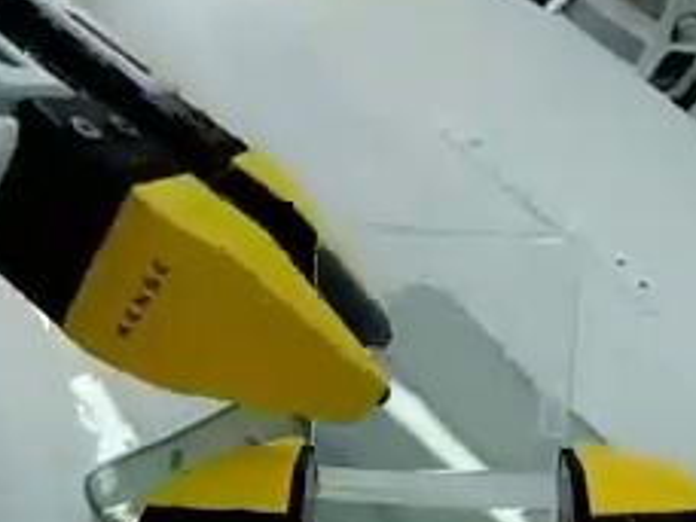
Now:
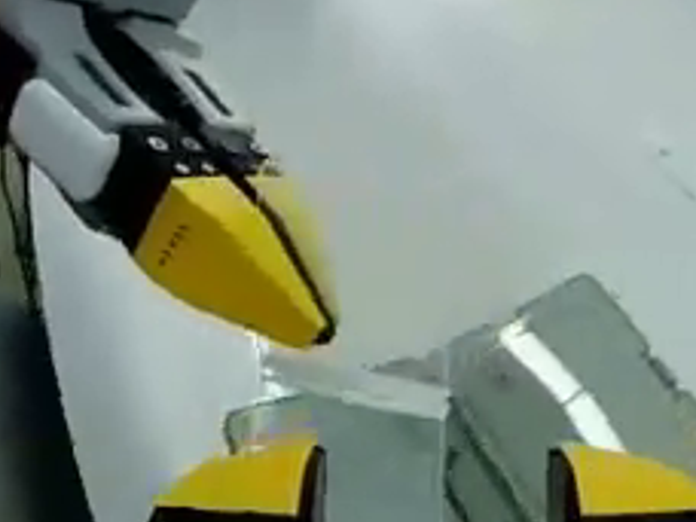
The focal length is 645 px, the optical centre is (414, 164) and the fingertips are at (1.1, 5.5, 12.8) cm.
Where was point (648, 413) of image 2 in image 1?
[514, 417]
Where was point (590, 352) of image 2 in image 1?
[442, 360]
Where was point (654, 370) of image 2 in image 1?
[512, 372]
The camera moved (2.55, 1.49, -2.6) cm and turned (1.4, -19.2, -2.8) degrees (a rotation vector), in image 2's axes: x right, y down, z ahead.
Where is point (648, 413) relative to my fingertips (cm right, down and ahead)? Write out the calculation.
In image 1: (514, 417)
Lens distortion: too large to triangulate
Depth ≈ 33.0 cm
Right of the camera ≈ 13.3 cm
Down from the camera ≈ 14.2 cm
From the fingertips = (right, down, depth) − fingertips = (13.3, 14.2, 33.0) − (1.1, 5.5, 12.8) = (12.2, 8.7, 20.2) cm
Between the fingers? no
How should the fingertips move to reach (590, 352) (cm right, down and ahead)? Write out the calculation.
In image 1: (442, 360)
Lens distortion: too large to triangulate
Depth ≈ 36.2 cm
Right of the camera ≈ 10.5 cm
Down from the camera ≈ 11.2 cm
From the fingertips = (right, down, depth) − fingertips = (10.5, 11.2, 36.2) − (1.1, 5.5, 12.8) = (9.4, 5.7, 23.4) cm
Between the fingers? no
